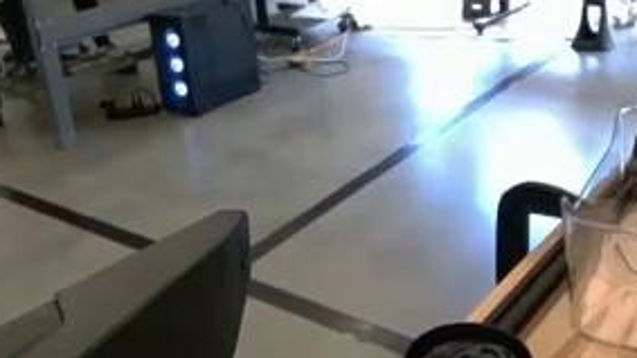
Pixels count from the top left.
Question: Which one's nearer, pixel [318, 273] or pixel [167, 84]? Reply in plain English.
Answer: The closer one is pixel [318, 273].

Question: How far away from the viewer does pixel [151, 228] sit? Reply in plain English.
Answer: The camera is 2.55 m from pixel [151, 228].

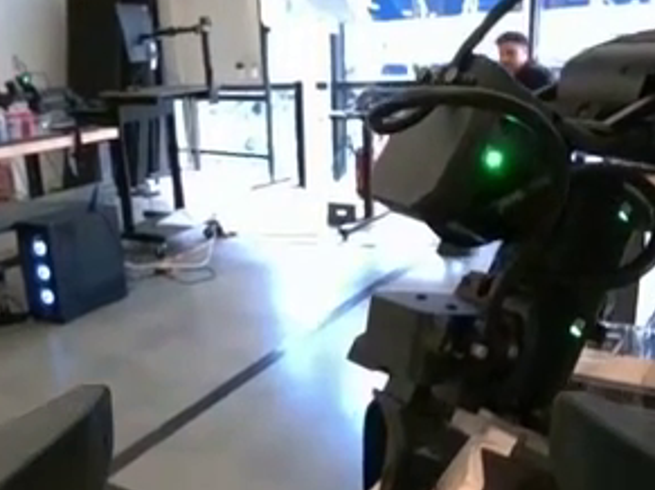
Question: Which one's nearer, pixel [516, 113] or pixel [129, 32]? Reply in plain English.
Answer: The closer one is pixel [516, 113].

Question: How far away from the viewer does pixel [178, 187] sit? Reply in plain English.
Answer: The camera is 4.85 m from pixel [178, 187].

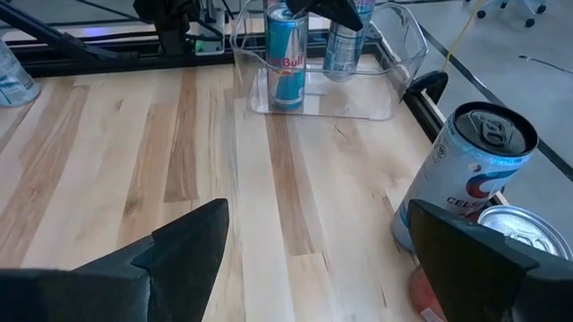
Question: Which one's nearer, pixel [120, 32] or pixel [293, 154]? Reply in plain English.
Answer: The closer one is pixel [293, 154].

Question: How far away from the viewer does pixel [166, 129] sit? Reply in plain English.
Answer: The camera is 0.42 m from pixel [166, 129].

